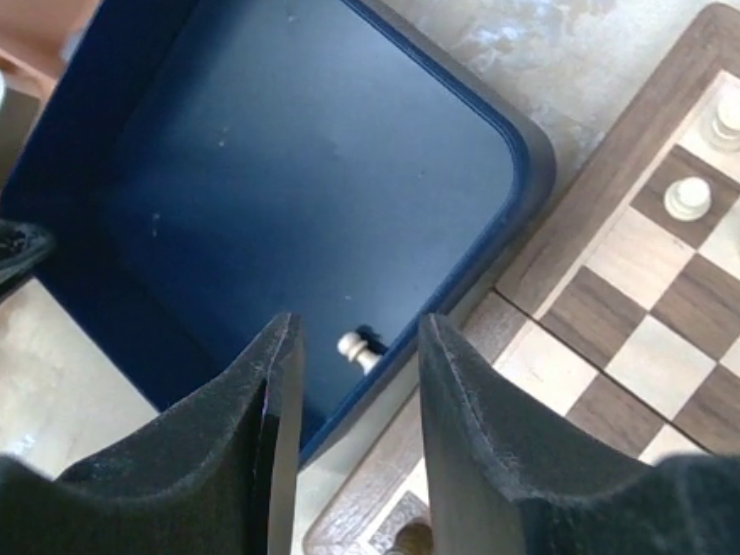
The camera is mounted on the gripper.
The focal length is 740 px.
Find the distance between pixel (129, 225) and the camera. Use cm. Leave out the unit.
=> 37.0
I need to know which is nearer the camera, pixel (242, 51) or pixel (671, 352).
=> pixel (671, 352)
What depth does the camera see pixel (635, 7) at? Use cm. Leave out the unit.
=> 31.5
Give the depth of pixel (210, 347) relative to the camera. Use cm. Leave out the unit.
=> 35.7
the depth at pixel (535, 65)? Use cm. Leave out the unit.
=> 32.7
